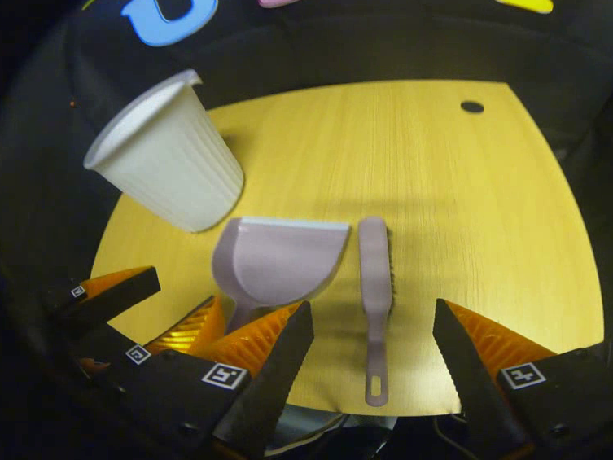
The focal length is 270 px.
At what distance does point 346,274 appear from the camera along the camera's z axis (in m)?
0.337

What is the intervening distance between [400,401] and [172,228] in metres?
0.522

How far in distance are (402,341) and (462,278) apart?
0.118m

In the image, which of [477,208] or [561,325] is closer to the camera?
[561,325]

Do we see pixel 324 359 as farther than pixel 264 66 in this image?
No

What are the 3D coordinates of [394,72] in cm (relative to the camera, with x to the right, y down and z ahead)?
(19.3, -43.8, 50.4)

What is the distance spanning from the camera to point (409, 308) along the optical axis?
0.288 meters

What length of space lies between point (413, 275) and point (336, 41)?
1.865ft

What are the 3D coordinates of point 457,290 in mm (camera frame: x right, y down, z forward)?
(181, 89, 275)

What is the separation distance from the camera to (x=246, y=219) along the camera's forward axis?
419 millimetres

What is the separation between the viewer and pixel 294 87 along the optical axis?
1.945 feet

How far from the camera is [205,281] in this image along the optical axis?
40.9 cm

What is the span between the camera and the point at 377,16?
359 mm

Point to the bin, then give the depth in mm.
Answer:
(163, 154), 296 mm

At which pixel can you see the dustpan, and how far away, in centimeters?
(274, 260), 38.3 centimeters

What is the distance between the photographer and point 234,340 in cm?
12.0

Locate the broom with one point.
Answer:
(375,287)

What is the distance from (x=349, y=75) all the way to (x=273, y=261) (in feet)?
1.723

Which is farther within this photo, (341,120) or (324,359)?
(341,120)

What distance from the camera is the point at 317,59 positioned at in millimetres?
498
